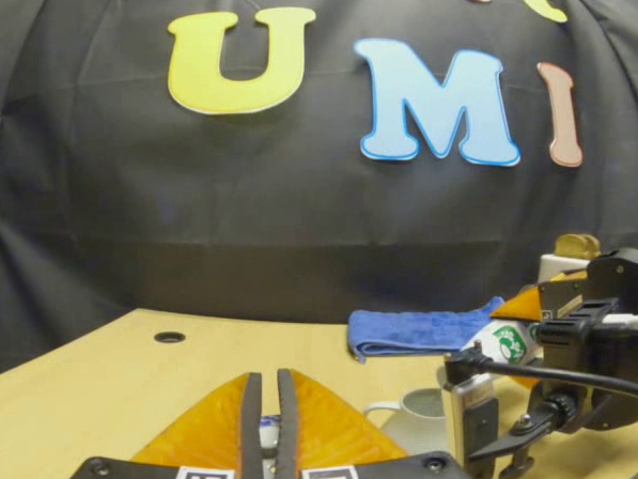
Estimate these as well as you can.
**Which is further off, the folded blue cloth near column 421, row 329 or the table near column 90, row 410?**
folded blue cloth

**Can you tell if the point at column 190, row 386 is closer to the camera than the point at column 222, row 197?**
Yes

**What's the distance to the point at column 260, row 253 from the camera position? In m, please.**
0.68

